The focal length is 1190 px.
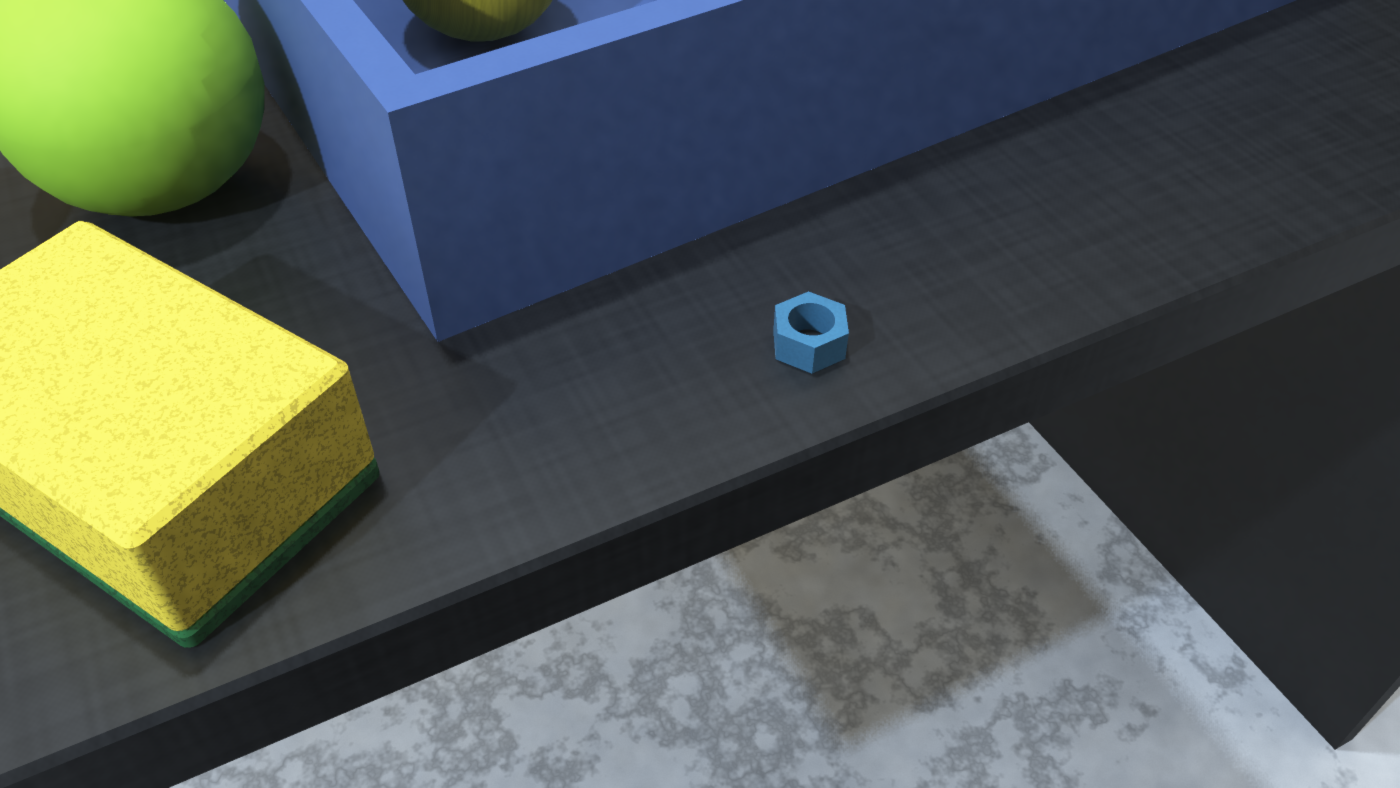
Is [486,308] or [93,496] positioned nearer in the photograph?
[93,496]

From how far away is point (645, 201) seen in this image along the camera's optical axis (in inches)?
13.37

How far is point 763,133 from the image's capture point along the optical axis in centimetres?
34.8

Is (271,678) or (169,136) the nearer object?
(271,678)

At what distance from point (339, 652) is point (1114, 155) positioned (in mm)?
287

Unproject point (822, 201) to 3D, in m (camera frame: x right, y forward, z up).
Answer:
(0.039, 0.375, 0.061)

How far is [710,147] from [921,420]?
0.10 metres

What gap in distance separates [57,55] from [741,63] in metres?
0.18

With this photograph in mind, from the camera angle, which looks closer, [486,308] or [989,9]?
[486,308]

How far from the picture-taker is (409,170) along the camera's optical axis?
11.38 inches

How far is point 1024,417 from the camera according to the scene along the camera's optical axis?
1.134ft

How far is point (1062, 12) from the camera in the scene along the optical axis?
388mm

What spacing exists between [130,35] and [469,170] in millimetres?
105

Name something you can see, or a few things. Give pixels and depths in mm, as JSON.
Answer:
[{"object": "sponge", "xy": [165, 431], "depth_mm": 254}]

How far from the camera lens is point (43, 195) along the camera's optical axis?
373 mm

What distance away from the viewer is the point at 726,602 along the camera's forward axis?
104.1 cm

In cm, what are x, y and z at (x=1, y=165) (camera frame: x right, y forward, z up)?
(-22.6, 38.4, 7.4)

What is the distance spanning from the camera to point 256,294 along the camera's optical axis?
34.3 cm
